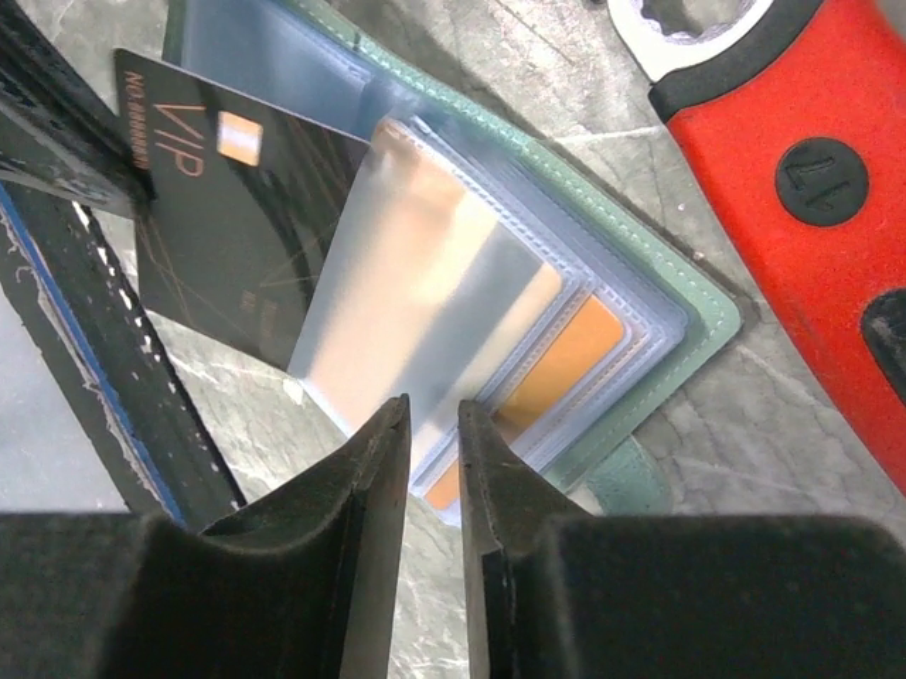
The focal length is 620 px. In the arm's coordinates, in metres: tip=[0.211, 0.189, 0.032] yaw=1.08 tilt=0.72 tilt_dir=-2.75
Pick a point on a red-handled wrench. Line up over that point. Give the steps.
Red-handled wrench: pixel (888, 241)
Where the gripper would land: (440, 407)
Error right in the picture ≈ 0.081 m
Error up in the picture ≈ 0.054 m
Picture right, in the arm's axes = (cos(yaw), sin(yaw)) = (cos(1.08), sin(1.08)) = (0.471, 0.882)
Picture up, in the arm's axes = (-sin(yaw), cos(yaw)) = (-0.882, 0.471)
Move = error right * picture right + error up * picture up = 0.081 * (0.471, 0.882) + 0.054 * (-0.882, 0.471) = (-0.009, 0.097) m
Goal = tip + move = (0.211, 0.189) + (-0.009, 0.097) = (0.202, 0.286) m
Length of the move = sqrt((-0.009)^2 + 0.097^2) = 0.097 m
Lined up before the move (within 0.02 m)? 0.097 >= 0.02, so no
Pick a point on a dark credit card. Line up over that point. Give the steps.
Dark credit card: pixel (251, 170)
Where the gripper would land: (440, 407)
Error right in the picture ≈ -0.038 m
Error up in the picture ≈ 0.056 m
Picture right, in the arm's axes = (cos(yaw), sin(yaw)) = (cos(1.08), sin(1.08)) = (0.471, 0.882)
Picture up, in the arm's axes = (-sin(yaw), cos(yaw)) = (-0.882, 0.471)
Move = error right * picture right + error up * picture up = -0.038 * (0.471, 0.882) + 0.056 * (-0.882, 0.471) = (-0.067, -0.007) m
Goal = tip + move = (0.211, 0.189) + (-0.067, -0.007) = (0.144, 0.182) m
Length of the move = sqrt((-0.067)^2 + (-0.007)^2) = 0.067 m
Lined up before the move (within 0.02 m)? 0.067 >= 0.02, so no
